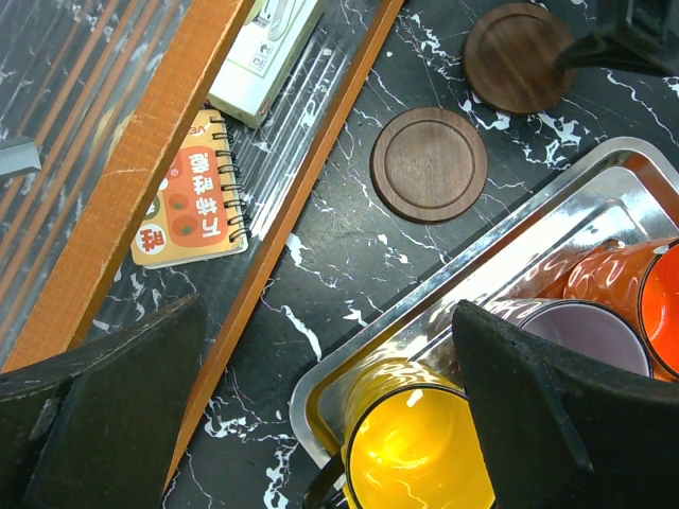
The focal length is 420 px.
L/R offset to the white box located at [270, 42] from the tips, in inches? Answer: 1.7 inches to the left.
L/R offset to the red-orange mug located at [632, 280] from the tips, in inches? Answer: 7.0 inches to the right.
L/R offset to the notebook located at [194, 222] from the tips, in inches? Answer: 3.9 inches to the left.
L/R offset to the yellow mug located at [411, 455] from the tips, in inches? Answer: 2.4 inches to the right.
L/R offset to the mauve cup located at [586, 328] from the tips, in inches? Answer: 6.1 inches to the right.
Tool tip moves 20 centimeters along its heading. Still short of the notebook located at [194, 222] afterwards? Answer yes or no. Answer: No.
